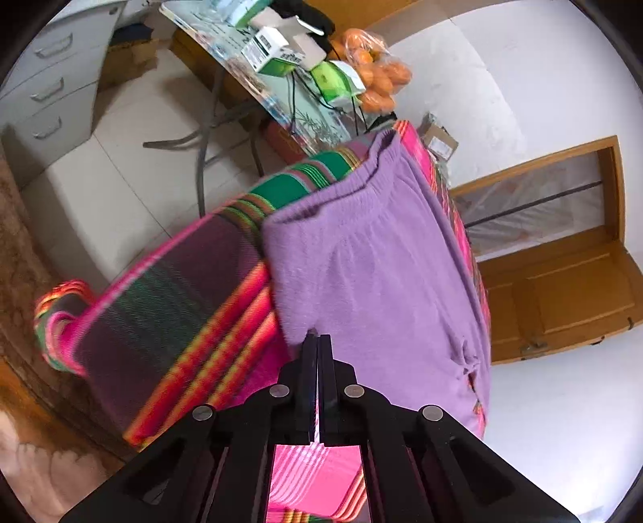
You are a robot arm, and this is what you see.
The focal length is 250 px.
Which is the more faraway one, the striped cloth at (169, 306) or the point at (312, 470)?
point at (312, 470)
